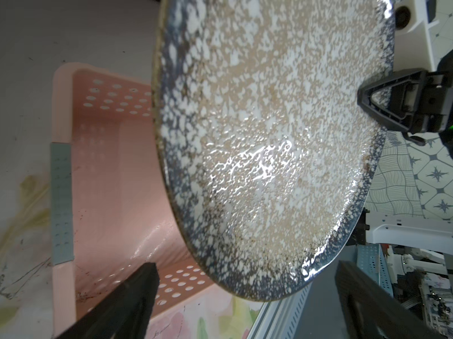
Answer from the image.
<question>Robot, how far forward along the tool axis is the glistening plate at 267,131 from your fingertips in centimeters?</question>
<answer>6.1</answer>
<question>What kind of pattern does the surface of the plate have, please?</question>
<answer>Speckled, with pale mottled spots</answer>
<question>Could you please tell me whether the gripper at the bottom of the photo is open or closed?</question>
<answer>The gripper is open, with its two dark fingers spread apart.</answer>
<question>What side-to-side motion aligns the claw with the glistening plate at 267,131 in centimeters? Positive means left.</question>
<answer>-1.3</answer>
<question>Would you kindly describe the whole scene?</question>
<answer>A shiny, speckled plate with a dark bluish rim is held up by a black gripper on the right, above a pink plastic basket with small holes. The dark fingers of another gripper reach in from the bottom edge. A floral-patterned surface lies underneath, and a cluttered background with a patterned cloth can be seen on the right.</answer>
